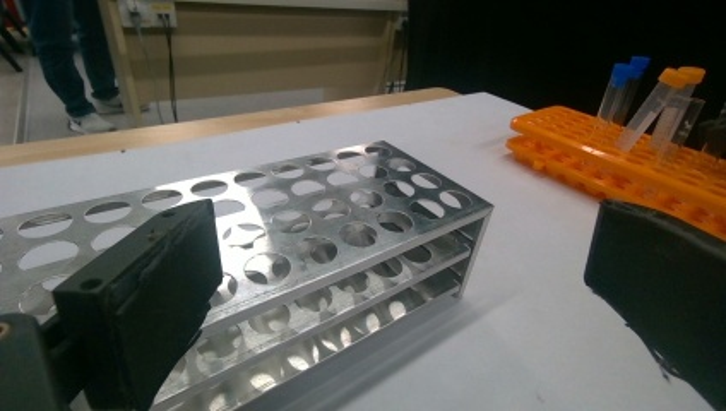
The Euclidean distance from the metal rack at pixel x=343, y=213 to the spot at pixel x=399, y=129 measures 0.330 m.
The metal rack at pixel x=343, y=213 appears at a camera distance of 0.190 m.
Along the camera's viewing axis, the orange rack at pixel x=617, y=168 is 0.359 m out.
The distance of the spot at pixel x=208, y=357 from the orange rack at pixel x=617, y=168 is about 0.389 m.
